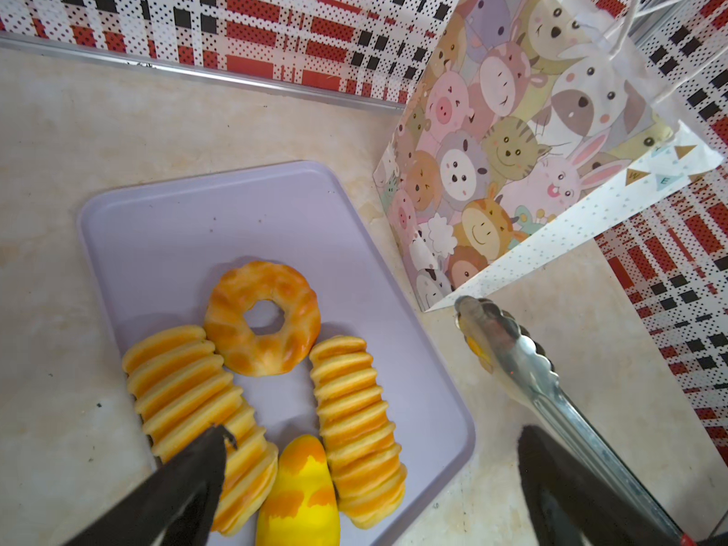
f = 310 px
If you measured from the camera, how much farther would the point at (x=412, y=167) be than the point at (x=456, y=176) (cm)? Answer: 5.6 cm.
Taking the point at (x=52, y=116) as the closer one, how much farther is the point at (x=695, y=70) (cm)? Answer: 19.4 cm.
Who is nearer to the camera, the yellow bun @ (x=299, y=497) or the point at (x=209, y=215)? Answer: The yellow bun @ (x=299, y=497).
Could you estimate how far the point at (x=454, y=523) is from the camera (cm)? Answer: 29.8 cm.
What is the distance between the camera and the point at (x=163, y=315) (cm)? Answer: 27.9 cm.
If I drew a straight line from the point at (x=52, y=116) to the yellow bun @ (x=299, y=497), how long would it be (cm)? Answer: 41.3 cm.
